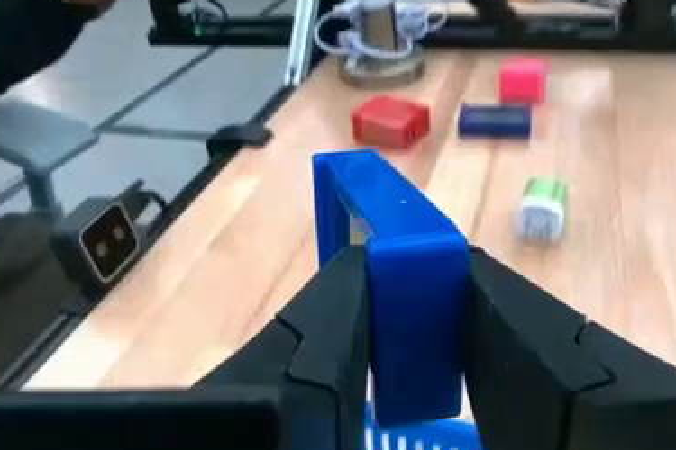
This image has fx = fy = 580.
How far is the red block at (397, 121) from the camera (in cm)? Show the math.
True size: about 6.7 cm
Edges: (352, 121), (428, 121)
Apparent size = 428 - 352 = 76 px
Distance from the camera = focal length * true size / apparent size = 580 * 6.7 / 76 = 51.1 cm
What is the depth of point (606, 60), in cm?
61.3
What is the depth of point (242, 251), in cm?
41.7
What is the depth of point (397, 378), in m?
0.093
